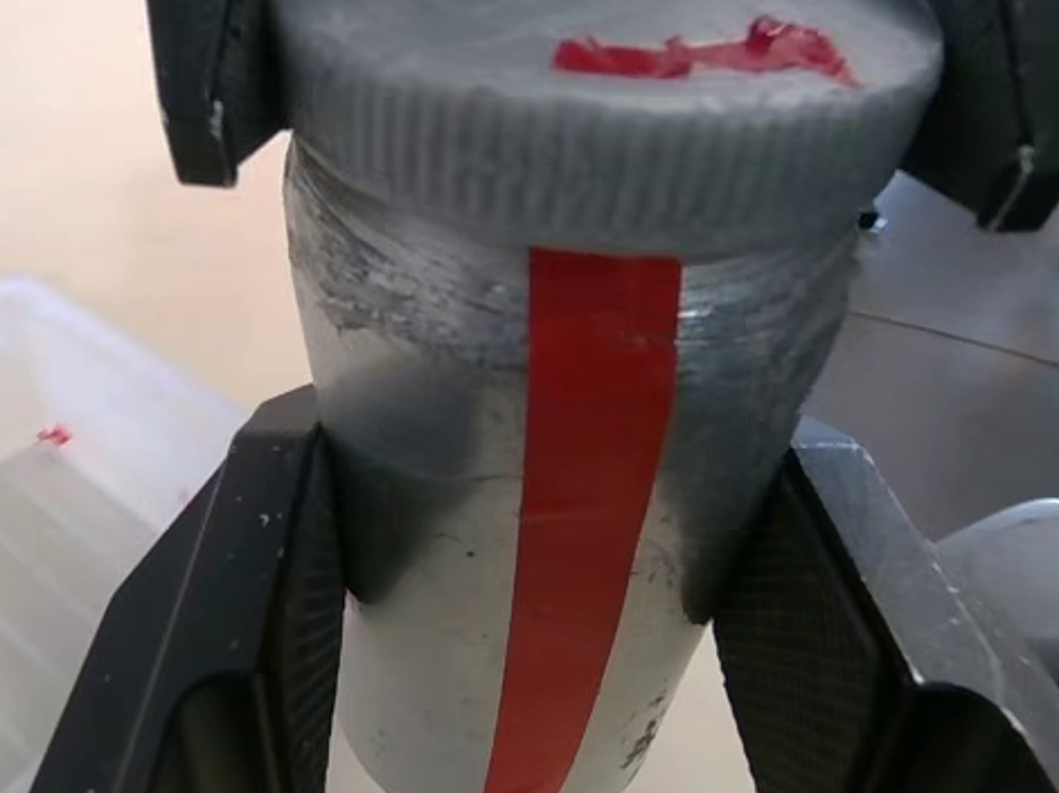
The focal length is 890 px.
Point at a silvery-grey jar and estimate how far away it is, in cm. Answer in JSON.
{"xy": [411, 665], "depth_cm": 8.4}
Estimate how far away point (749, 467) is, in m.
0.067
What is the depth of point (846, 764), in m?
0.062
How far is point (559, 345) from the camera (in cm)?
5.7
